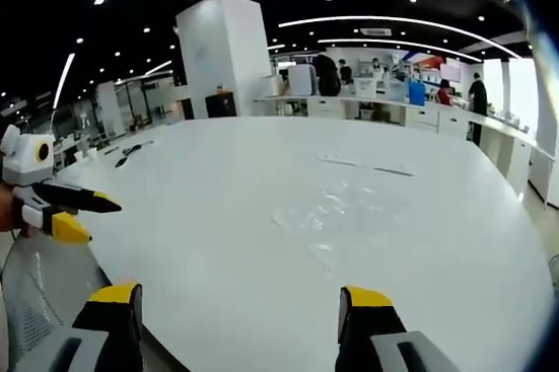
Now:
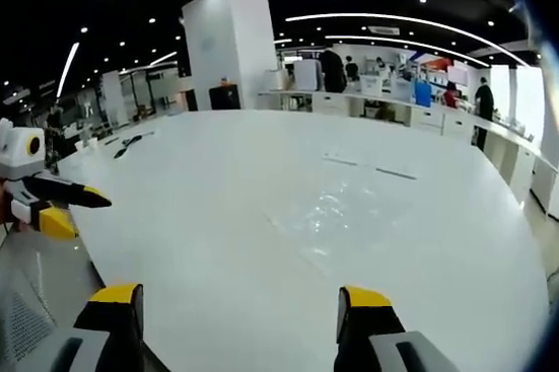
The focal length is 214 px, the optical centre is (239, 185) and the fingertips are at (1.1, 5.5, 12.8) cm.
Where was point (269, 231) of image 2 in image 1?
[271, 233]
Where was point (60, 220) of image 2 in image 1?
[73, 224]
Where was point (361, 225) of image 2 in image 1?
[362, 223]
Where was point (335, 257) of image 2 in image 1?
[339, 253]
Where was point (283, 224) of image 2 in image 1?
[287, 223]
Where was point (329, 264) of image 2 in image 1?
[333, 258]
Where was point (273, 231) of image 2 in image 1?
[276, 232]
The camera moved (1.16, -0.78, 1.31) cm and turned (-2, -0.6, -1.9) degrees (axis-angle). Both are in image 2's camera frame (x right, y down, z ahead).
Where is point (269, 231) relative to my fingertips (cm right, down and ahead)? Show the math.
Match in image 1: (271, 233)
Lens distortion: small
Without the rotation = (271, 233) rotated by (2, 0.6, 1.9) degrees = (272, 226)
Shift in y = 226 − 231 = -5 px, too small to triangulate
Depth by eye ≈ 33.8 cm
Right of the camera ≈ 4.8 cm
Down from the camera ≈ 7.5 cm
From the fingertips = (right, down, depth) − fingertips = (4.8, 7.5, 33.8) − (1.1, 5.5, 12.8) = (3.7, 2.0, 21.0) cm
Between the fingers? no
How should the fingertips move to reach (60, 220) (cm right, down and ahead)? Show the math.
Match in image 1: (73, 224)
Lens distortion: too large to triangulate
Depth by eye ≈ 17.4 cm
Right of the camera ≈ -20.0 cm
Down from the camera ≈ 3.9 cm
From the fingertips = (right, down, depth) − fingertips = (-20.0, 3.9, 17.4) − (1.1, 5.5, 12.8) = (-21.1, -1.6, 4.6) cm
Between the fingers? no
